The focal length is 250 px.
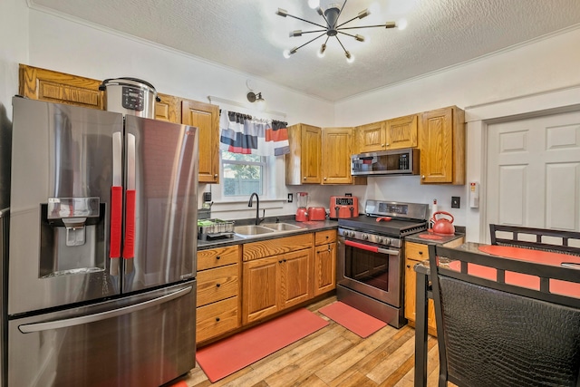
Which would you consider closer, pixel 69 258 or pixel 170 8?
pixel 69 258

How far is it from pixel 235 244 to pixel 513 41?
3083mm

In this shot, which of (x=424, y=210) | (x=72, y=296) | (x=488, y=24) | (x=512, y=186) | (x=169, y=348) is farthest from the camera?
(x=424, y=210)

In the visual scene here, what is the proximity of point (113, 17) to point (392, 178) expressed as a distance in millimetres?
3271

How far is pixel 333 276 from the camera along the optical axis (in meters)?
3.04

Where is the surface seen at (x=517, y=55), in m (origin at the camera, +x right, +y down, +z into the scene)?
(2.12, -1.29, 2.37)

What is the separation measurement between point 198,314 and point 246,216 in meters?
1.26

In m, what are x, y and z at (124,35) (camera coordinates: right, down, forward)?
(-1.47, -1.41, 2.26)

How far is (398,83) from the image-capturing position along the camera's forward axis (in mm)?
3227

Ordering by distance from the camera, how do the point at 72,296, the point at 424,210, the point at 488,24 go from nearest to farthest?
the point at 72,296
the point at 488,24
the point at 424,210

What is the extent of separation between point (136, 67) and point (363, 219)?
2879 mm

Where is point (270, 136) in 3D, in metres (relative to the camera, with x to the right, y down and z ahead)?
(-0.24, -0.71, 3.15)

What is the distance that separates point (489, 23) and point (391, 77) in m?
1.10

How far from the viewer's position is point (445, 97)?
2.85 m

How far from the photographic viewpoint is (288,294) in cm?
261

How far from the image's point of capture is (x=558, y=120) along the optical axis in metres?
2.27

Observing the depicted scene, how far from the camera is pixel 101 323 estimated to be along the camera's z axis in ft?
4.80

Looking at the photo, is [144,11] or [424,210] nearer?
[144,11]

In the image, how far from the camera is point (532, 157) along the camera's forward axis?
240 centimetres

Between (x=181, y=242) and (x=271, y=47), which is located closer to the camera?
(x=181, y=242)

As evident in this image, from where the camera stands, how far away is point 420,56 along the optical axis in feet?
8.44

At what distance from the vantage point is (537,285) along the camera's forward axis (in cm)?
116

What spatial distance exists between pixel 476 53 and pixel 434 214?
1.66 metres
